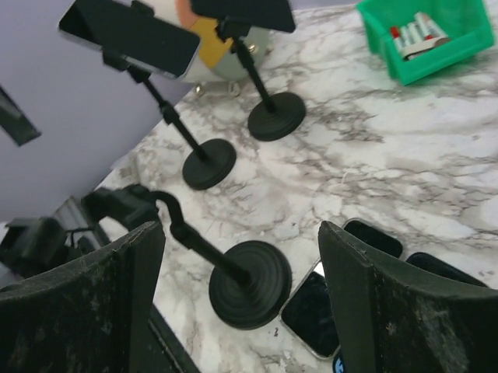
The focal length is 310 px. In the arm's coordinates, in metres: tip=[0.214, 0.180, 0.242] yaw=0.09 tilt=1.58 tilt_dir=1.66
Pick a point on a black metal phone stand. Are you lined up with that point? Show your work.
Black metal phone stand: at (278, 114)
Spot straight below the gripper: (347, 340)
Gap right in the image ≈ -0.037 m
Gap up in the image ≈ 0.364 m
Image right, in the arm's axes = (cos(yaw), sin(yaw)) = (cos(0.09), sin(0.09)) = (0.996, 0.090)
Image up, in the arm's axes = (-sin(yaw), cos(yaw)) = (-0.090, 0.996)
Move = gap right * image right + gap up * image up = -0.037 * (0.996, 0.090) + 0.364 * (-0.090, 0.996) = (-0.070, 0.359) m
Goal = tip + move = (0.214, 0.180) + (-0.070, 0.359) = (0.144, 0.539) m
Distance to move = sqrt((-0.070)^2 + 0.359^2) = 0.366 m
Lined up (within 0.02 m)? 0.366 >= 0.02, so no
